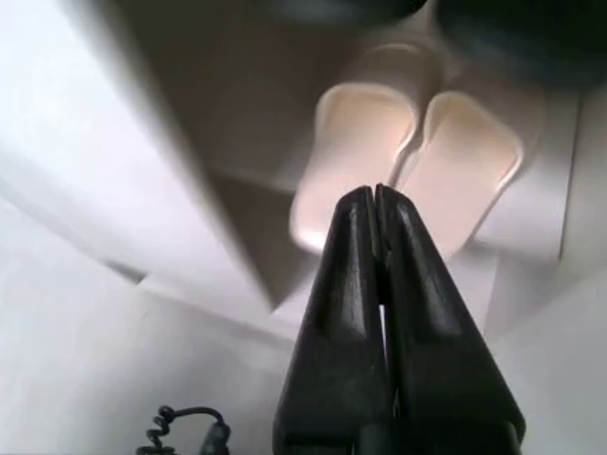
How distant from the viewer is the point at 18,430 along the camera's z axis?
2.581 ft

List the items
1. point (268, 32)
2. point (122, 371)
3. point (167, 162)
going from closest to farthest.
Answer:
point (167, 162) < point (268, 32) < point (122, 371)

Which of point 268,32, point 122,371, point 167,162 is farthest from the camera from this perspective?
point 122,371

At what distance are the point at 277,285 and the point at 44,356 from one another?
48.4 centimetres

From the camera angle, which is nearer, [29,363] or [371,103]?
[371,103]

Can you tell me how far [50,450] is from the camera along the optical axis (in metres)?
0.766

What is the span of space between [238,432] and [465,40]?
71.4 centimetres

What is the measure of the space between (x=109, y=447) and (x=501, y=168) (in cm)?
73.4

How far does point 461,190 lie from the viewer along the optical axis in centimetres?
39.3

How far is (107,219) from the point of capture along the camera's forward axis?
485 millimetres

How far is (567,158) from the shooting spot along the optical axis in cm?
41.3

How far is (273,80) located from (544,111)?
10.82 inches

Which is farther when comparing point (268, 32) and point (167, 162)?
point (268, 32)

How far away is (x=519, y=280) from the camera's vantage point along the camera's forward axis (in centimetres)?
46.7

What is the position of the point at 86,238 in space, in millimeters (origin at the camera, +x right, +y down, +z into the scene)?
(-277, 14, 606)

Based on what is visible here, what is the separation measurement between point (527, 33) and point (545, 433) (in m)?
0.347

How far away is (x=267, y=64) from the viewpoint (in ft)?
1.591

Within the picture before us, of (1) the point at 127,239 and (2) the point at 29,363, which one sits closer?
(1) the point at 127,239

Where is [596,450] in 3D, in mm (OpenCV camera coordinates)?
(210, 160, 306)

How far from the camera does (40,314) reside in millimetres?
855

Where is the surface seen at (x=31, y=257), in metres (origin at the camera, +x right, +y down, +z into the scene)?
(-0.513, 0.057, 0.901)

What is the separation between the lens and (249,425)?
2.425ft
